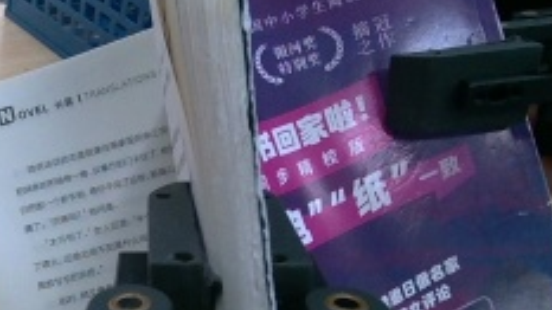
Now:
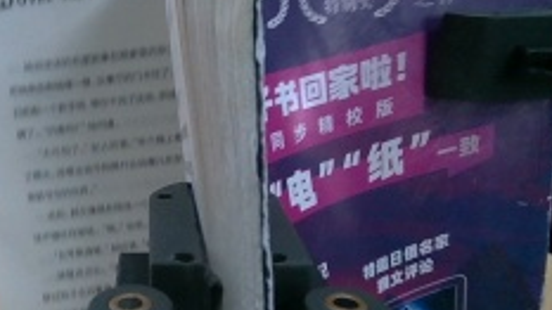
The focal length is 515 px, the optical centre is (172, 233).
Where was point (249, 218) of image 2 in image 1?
moved
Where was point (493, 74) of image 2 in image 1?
moved
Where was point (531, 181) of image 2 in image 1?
moved
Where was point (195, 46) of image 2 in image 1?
moved
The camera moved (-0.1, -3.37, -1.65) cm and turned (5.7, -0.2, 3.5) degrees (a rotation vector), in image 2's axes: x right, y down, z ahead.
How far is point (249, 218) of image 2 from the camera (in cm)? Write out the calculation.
Same point in image 1: it moved, so can't triangulate
Depth by eye ≈ 7.7 cm
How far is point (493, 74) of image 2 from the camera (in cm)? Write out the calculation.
Same point in image 1: it moved, so can't triangulate
Depth by eye ≈ 13.9 cm
